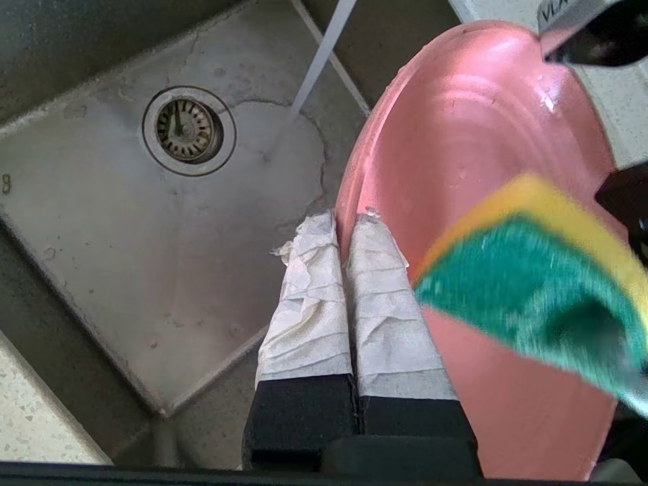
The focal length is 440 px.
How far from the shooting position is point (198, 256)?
544 millimetres

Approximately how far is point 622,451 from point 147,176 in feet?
2.090

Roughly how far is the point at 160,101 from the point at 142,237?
178mm

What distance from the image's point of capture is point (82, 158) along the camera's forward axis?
0.507m

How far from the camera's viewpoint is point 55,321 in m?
0.413

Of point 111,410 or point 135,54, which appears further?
point 135,54

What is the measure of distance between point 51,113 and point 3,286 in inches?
9.79

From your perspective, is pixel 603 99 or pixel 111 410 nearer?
pixel 111 410

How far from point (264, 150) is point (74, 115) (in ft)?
0.777

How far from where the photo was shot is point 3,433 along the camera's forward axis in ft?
0.879

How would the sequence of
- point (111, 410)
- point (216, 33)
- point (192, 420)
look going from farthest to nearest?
point (216, 33), point (192, 420), point (111, 410)

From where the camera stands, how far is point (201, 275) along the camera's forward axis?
542 millimetres

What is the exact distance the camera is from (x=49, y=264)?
0.481 meters

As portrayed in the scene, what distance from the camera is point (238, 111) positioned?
58.8 cm

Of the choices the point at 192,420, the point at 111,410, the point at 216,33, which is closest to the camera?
the point at 111,410

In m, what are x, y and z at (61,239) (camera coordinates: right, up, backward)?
(-0.307, 0.005, -0.489)

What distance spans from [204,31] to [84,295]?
37.7cm

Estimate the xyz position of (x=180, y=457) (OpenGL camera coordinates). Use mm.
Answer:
(-142, -212, -419)

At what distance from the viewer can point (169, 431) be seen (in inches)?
18.54

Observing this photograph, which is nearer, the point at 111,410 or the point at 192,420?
the point at 111,410

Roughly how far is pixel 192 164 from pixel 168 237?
3.94 inches

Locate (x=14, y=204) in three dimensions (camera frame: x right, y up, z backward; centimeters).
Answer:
(-35.4, 4.5, -47.5)

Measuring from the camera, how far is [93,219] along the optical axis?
505 mm
